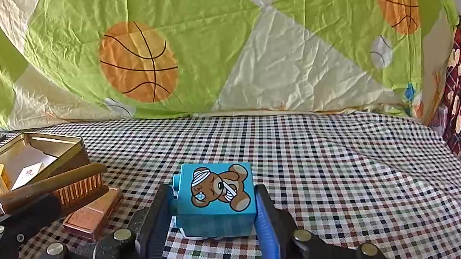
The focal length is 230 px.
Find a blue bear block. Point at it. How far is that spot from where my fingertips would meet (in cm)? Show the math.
Where the fingertips would meet: at (212, 194), depth ≈ 12.9 cm
Blue bear block: at (215, 203), depth ≈ 10.7 cm
Ahead = object depth - fingertip depth = 10.7 - 12.9 = -2.2 cm
Right of the fingertips ≈ 0.1 cm
Down from the fingertips ≈ -0.2 cm
Straight-line distance = √(ahead² + right² + down²) = √((-2.2)² + 0.1² + (-0.2)²) = 2.2 cm
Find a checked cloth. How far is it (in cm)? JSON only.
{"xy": [358, 178], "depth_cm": 25.2}
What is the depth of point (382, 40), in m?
0.35
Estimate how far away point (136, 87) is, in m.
0.42
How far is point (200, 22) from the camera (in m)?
0.37
